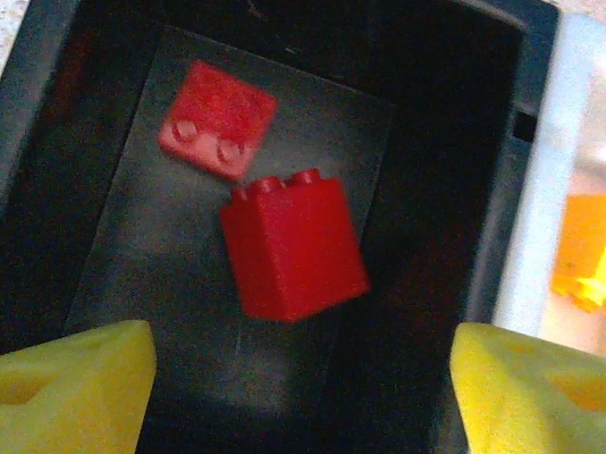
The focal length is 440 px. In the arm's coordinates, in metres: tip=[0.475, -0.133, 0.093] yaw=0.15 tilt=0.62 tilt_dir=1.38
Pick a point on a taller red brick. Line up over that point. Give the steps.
Taller red brick: pixel (291, 246)
Spot straight below the gripper: (269, 309)
Offset right in the picture: about 0.006 m
Offset up in the picture: about 0.019 m
Picture right, in the arm's axes = (cos(yaw), sin(yaw)) = (cos(0.15), sin(0.15)) = (0.989, 0.149)
Picture up, in the arm's axes = (-sin(yaw), cos(yaw)) = (-0.149, 0.989)
Move = offset right * picture right + offset up * picture up = 0.006 * (0.989, 0.149) + 0.019 * (-0.149, 0.989) = (0.003, 0.020) m
Target = tip + move = (0.475, -0.133) + (0.003, 0.020) = (0.478, -0.113) m
Distance to move = sqrt(0.003^2 + 0.020^2) = 0.02022 m
Lined up before moving (within 0.02 m)? 0.02022 >= 0.02, so no
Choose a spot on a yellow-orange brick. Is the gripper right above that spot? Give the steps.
Yellow-orange brick: pixel (603, 258)
Spot straight below the gripper: (269, 309)
Offset right in the picture: about 0.128 m
Offset up in the picture: about 0.014 m
Picture right, in the arm's axes = (cos(yaw), sin(yaw)) = (cos(0.15), sin(0.15)) = (0.989, 0.149)
Picture up, in the arm's axes = (-sin(yaw), cos(yaw)) = (-0.149, 0.989)
Move = offset right * picture right + offset up * picture up = 0.128 * (0.989, 0.149) + 0.014 * (-0.149, 0.989) = (0.125, 0.033) m
Target = tip + move = (0.475, -0.133) + (0.125, 0.033) = (0.600, -0.100) m
Distance to move = sqrt(0.125^2 + 0.033^2) = 0.129 m
Lined up (within 0.02 m)? 0.129 >= 0.02, so no
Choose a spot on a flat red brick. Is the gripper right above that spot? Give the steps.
Flat red brick: pixel (217, 122)
Spot straight below the gripper: (269, 309)
Offset right in the picture: about -0.016 m
Offset up in the picture: about 0.061 m
Picture right, in the arm's axes = (cos(yaw), sin(yaw)) = (cos(0.15), sin(0.15)) = (0.989, 0.149)
Picture up, in the arm's axes = (-sin(yaw), cos(yaw)) = (-0.149, 0.989)
Move = offset right * picture right + offset up * picture up = -0.016 * (0.989, 0.149) + 0.061 * (-0.149, 0.989) = (-0.025, 0.058) m
Target = tip + move = (0.475, -0.133) + (-0.025, 0.058) = (0.450, -0.075) m
Distance to move = sqrt((-0.025)^2 + 0.058^2) = 0.063 m
Lined up (within 0.02 m)? 0.063 >= 0.02, so no
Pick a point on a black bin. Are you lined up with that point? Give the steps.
Black bin: pixel (13, 139)
Spot straight below the gripper: (269, 309)
Offset right in the picture: about -0.058 m
Offset up in the picture: about 0.041 m
Picture right, in the arm's axes = (cos(yaw), sin(yaw)) = (cos(0.15), sin(0.15)) = (0.989, 0.149)
Picture up, in the arm's axes = (-sin(yaw), cos(yaw)) = (-0.149, 0.989)
Move = offset right * picture right + offset up * picture up = -0.058 * (0.989, 0.149) + 0.041 * (-0.149, 0.989) = (-0.063, 0.032) m
Target = tip + move = (0.475, -0.133) + (-0.063, 0.032) = (0.412, -0.101) m
Distance to move = sqrt((-0.063)^2 + 0.032^2) = 0.071 m
Lined up (within 0.02 m)? 0.071 >= 0.02, so no
